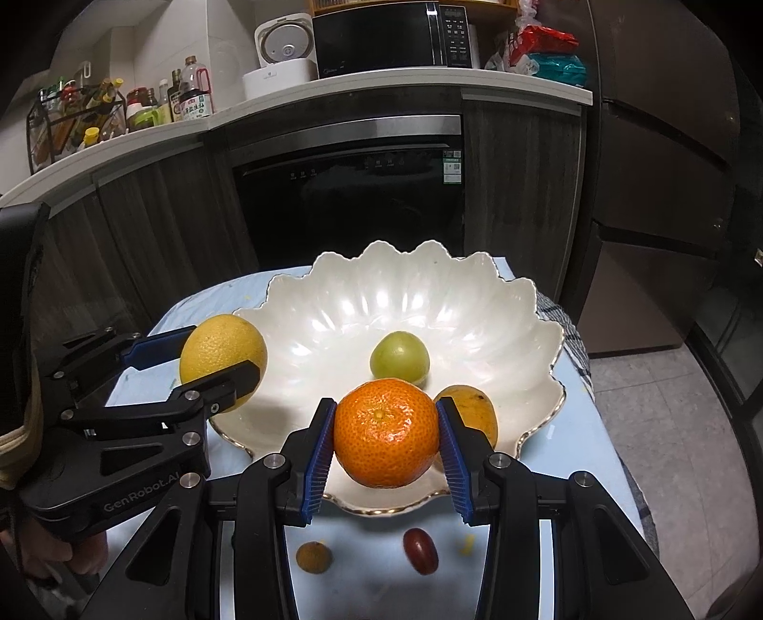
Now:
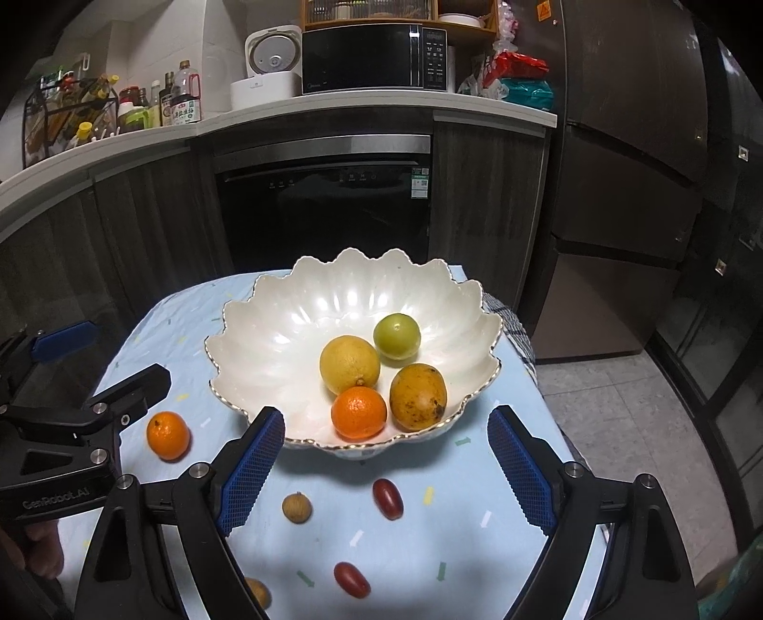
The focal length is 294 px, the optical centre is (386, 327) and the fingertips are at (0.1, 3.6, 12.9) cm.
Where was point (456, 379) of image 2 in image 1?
[506, 402]
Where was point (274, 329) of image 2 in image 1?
[292, 338]
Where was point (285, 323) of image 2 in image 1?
[305, 330]
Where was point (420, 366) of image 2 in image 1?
[464, 390]
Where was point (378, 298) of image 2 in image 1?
[412, 299]
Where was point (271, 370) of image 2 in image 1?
[288, 387]
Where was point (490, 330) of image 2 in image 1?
[548, 343]
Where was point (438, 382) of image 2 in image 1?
[488, 413]
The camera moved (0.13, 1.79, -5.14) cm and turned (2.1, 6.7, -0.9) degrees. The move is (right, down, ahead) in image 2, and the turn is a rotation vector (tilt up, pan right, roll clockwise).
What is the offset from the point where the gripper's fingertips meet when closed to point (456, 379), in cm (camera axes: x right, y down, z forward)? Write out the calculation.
Same point in image 1: (506, 402)
Lens distortion: too large to triangulate
Estimated depth ~ 26.6 cm
Right of the camera ~ 6.6 cm
Down from the camera ~ 4.8 cm
Offset = (right, down, depth) - fingertips = (6.6, 4.8, 26.6) - (0.1, 3.6, 12.9) = (6.5, 1.2, 13.7) cm
Between the fingers? no
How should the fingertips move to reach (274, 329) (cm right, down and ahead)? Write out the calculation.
Same point in image 1: (292, 338)
Lens distortion: too large to triangulate
Estimated depth ~ 33.1 cm
Right of the camera ~ -13.2 cm
Down from the camera ~ 0.2 cm
Offset = (right, down, depth) - fingertips = (-13.2, 0.2, 33.1) - (0.1, 3.6, 12.9) = (-13.3, -3.4, 20.2) cm
Between the fingers? no
